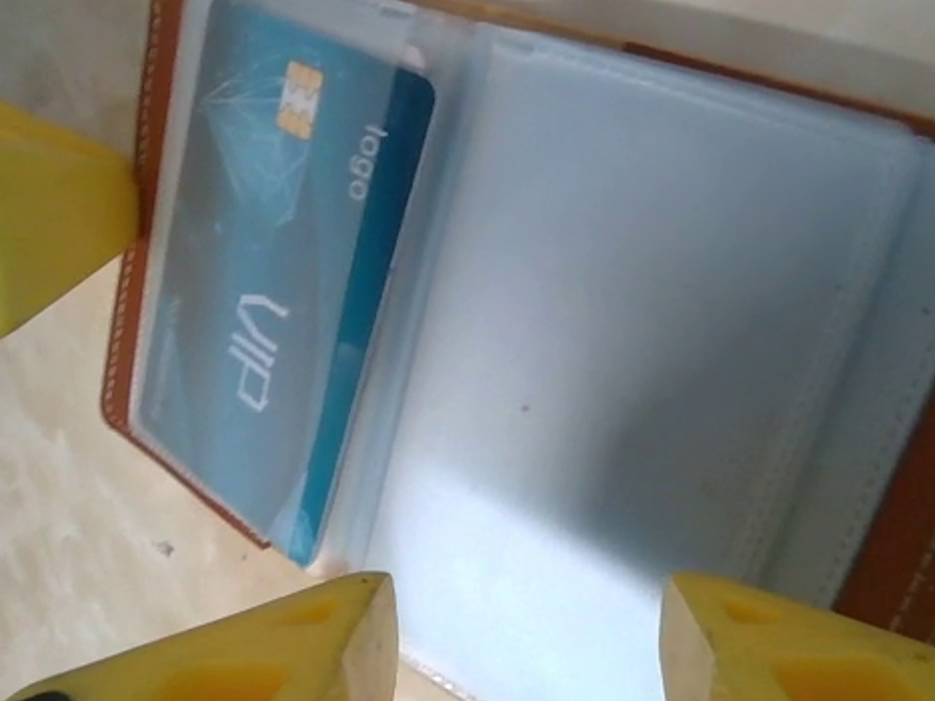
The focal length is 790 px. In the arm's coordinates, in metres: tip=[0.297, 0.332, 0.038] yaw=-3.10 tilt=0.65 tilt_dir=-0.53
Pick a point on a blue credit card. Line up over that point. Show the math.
Blue credit card: pixel (305, 129)
Spot straight below the gripper: (594, 560)
Gap right in the picture ≈ -0.051 m
Gap up in the picture ≈ 0.060 m
Picture right, in the arm's axes = (cos(yaw), sin(yaw)) = (cos(-3.10), sin(-3.10)) = (-0.999, -0.042)
Picture up, in the arm's axes = (-sin(yaw), cos(yaw)) = (0.042, -0.999)
Move = gap right × picture right + gap up × picture up = -0.051 × (-0.999, -0.042) + 0.060 × (0.042, -0.999) = (0.053, -0.058) m
Target = tip + move = (0.297, 0.332) + (0.053, -0.058) = (0.350, 0.274) m
Length of the move = √(0.053² + (-0.058)²) = 0.079 m
Lined up already (within 0.02 m)? 0.079 ≥ 0.02, so no
